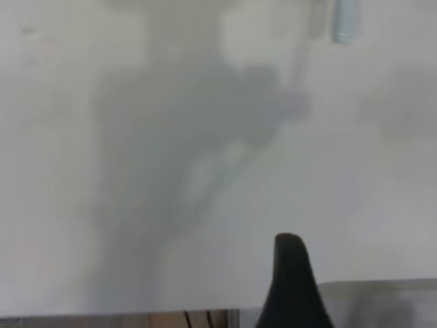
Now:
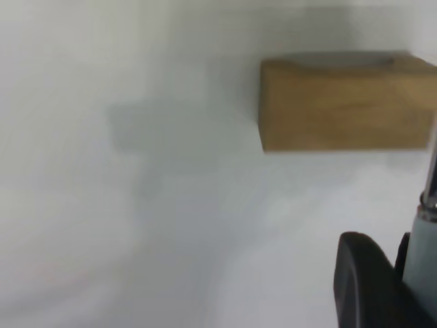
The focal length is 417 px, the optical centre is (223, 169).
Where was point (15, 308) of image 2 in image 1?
[89, 142]
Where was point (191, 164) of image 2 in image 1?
[233, 11]
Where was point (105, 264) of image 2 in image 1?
[164, 99]
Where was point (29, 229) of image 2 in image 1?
[110, 67]
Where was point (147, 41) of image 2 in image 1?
out of view
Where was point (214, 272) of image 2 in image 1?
[245, 108]
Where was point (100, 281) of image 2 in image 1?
[158, 116]
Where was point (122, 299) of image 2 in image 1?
[174, 133]
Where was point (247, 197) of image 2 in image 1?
[271, 40]
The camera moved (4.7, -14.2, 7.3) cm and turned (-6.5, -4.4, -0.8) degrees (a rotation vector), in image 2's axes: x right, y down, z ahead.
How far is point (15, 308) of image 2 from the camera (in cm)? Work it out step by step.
In image 1: (89, 142)
Lens distortion: small
Without the rotation = (89, 142) rotated by (6.5, 4.4, 0.8) degrees = (123, 93)
Parallax in y = 93 - 308 = -215 px
Pixels from centre = 93 - 169 = -76 px
Depth = (focal length * move down - pixels from centre * move ahead) / parallax = (417 * (-14.2) - (-76) * 7.3) / (-215) = (-5921.4 - (-554.8)) / (-215) = -5366.6 / (-215) = 25.0 cm
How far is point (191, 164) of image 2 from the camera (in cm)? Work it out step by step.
In image 1: (233, 11)
Lens distortion: small
Without the rotation = (233, 11) rotated by (6.5, 4.4, 0.8) degrees = (269, -46)
Parallax in y = -46 - 164 = -210 px
Pixels from centre = -46 - 169 = -215 px
Depth = (focal length * move down - pixels from centre * move ahead) / parallax = (417 * (-14.2) - (-215) * 7.3) / (-210) = (-5921.4 - (-1569.5)) / (-210) = -4351.9 / (-210) = 20.7 cm
